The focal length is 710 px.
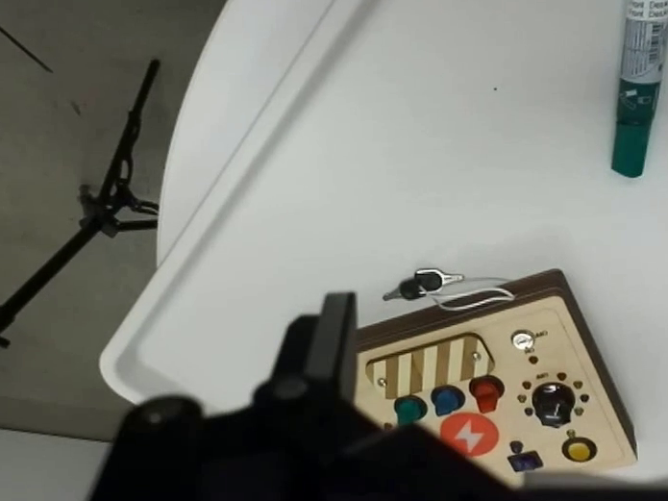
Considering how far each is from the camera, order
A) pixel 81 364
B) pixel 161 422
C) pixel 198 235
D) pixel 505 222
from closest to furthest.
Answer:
pixel 161 422, pixel 505 222, pixel 198 235, pixel 81 364

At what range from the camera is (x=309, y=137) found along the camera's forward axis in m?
0.429

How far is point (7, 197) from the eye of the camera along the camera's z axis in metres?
1.658

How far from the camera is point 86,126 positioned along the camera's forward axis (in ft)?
4.954

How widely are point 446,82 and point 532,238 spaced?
4.57 inches

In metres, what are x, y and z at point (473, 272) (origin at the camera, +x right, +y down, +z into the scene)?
(0.092, 0.015, 0.458)

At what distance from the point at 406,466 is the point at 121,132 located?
1496mm

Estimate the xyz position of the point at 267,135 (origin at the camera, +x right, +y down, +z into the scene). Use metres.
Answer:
(-0.039, -0.069, 0.427)

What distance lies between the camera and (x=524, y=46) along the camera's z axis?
370 mm

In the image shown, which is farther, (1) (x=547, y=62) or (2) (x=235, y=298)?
(2) (x=235, y=298)

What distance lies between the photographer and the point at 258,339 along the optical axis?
1.751 ft

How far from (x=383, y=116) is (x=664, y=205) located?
17.6cm

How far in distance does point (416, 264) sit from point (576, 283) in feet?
0.344

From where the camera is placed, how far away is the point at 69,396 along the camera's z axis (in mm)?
1979

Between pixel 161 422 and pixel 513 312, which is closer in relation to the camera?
pixel 161 422

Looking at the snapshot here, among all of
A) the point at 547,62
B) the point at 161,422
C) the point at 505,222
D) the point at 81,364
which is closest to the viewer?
the point at 161,422

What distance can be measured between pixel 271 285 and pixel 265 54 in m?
0.165

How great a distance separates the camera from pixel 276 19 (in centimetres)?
39.5

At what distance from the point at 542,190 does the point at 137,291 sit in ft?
4.722

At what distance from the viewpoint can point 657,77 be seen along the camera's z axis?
1.145ft

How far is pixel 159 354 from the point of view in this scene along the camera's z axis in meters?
0.566

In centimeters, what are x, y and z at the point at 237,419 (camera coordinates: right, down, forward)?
(-1.5, 2.8, 11.8)
